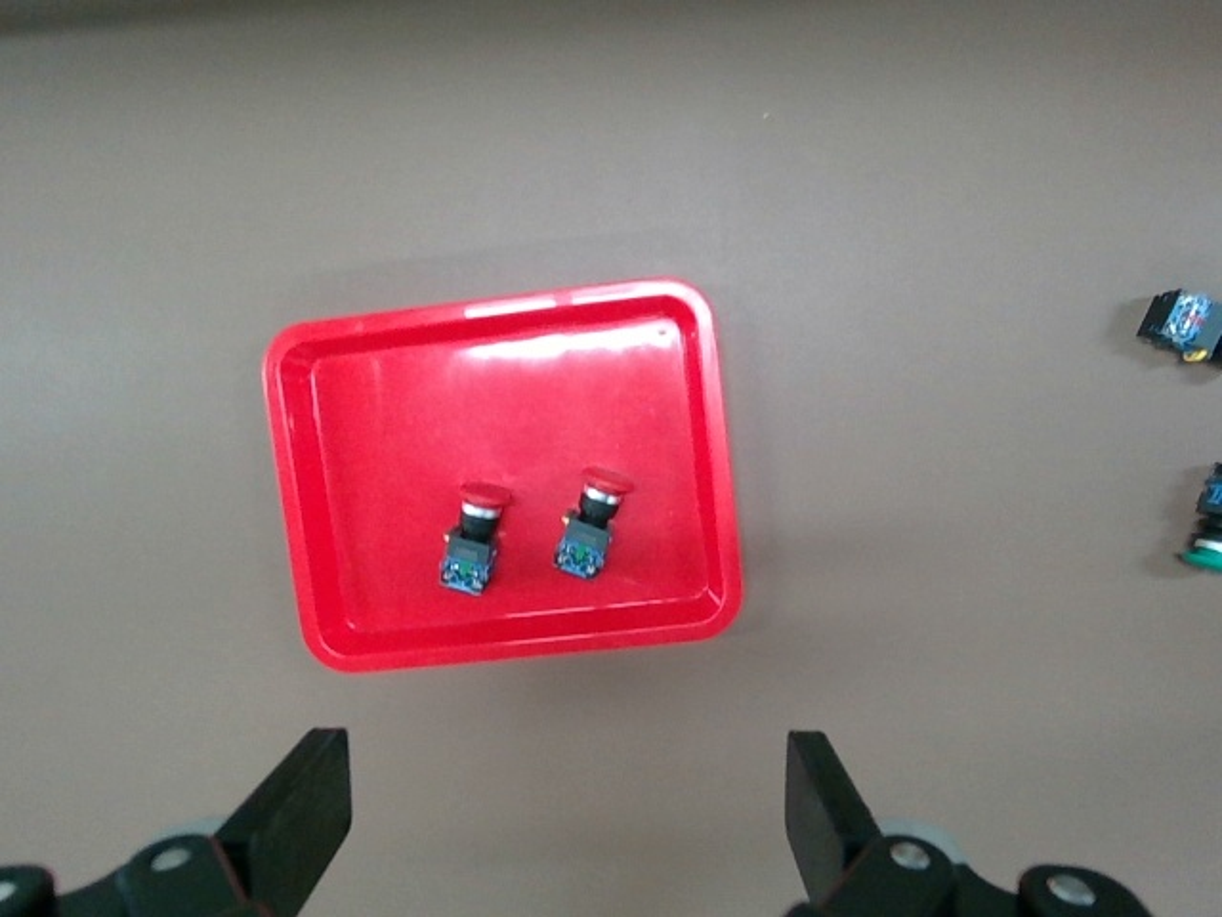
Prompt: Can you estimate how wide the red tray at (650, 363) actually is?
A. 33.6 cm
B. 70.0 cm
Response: A.

